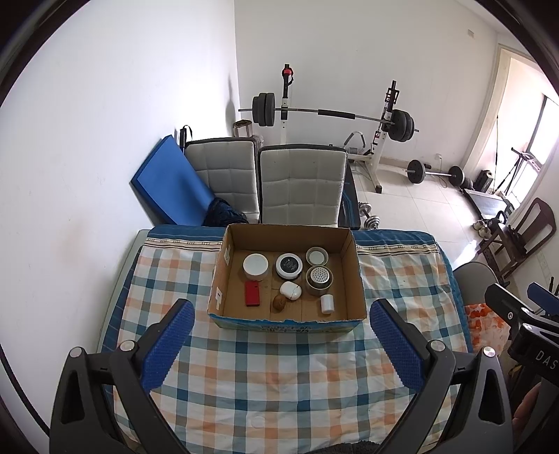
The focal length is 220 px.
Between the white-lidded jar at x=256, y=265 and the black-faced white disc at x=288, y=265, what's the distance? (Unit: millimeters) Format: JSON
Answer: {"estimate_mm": 83}
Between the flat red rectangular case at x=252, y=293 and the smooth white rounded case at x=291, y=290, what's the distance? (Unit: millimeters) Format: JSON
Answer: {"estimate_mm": 94}
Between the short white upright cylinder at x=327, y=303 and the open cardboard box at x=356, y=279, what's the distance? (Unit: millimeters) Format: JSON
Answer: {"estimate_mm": 87}
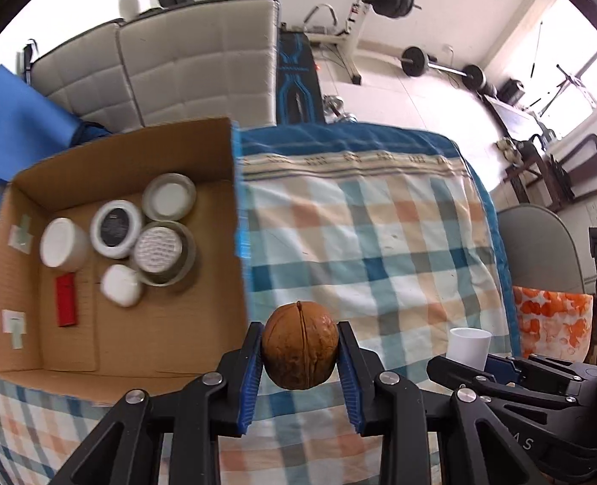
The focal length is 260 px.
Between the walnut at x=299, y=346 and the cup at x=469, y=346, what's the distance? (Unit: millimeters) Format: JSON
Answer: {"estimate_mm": 143}
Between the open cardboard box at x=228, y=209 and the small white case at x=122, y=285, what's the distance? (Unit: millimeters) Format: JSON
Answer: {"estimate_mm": 149}
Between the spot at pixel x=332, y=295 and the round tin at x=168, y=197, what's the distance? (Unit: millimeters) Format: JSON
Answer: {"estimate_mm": 213}
